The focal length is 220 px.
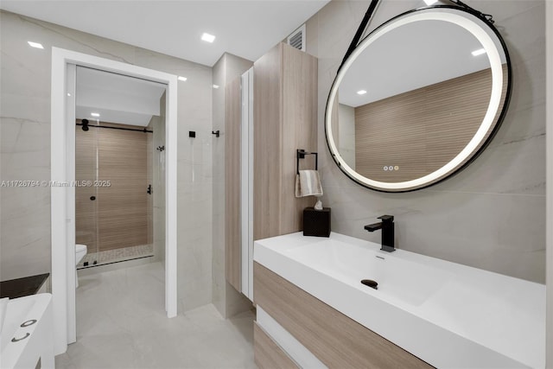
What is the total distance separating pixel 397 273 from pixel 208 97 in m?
2.29

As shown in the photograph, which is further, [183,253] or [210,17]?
[183,253]

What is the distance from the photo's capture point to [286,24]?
1718 millimetres

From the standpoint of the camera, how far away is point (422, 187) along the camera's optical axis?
3.37 ft

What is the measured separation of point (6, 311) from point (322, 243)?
1.67 m

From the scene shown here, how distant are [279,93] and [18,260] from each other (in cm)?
219

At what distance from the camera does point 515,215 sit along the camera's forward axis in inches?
31.8

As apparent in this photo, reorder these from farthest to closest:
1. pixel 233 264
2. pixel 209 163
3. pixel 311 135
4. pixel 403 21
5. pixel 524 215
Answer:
1. pixel 209 163
2. pixel 233 264
3. pixel 311 135
4. pixel 403 21
5. pixel 524 215

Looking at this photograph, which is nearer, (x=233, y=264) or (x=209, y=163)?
(x=233, y=264)

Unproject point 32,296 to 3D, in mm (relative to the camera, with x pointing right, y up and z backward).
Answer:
(-1415, -651, -1295)

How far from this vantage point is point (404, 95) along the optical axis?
1.11 m

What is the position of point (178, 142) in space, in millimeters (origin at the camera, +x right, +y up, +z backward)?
(-968, 418, -2205)

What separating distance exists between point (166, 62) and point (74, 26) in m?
0.66

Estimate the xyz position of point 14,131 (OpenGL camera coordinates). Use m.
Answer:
(-1.86, 0.37, -1.59)

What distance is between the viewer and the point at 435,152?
995 millimetres

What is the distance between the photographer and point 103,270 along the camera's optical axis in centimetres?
276

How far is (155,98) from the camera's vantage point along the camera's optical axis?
2551 mm

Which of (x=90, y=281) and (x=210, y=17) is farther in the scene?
(x=90, y=281)

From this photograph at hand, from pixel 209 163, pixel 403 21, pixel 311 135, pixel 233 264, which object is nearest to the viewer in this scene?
pixel 403 21

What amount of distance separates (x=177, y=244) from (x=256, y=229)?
1.04 m

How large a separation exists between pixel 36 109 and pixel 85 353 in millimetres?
1870

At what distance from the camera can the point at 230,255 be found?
2.00 m

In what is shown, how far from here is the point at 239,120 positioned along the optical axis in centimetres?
186
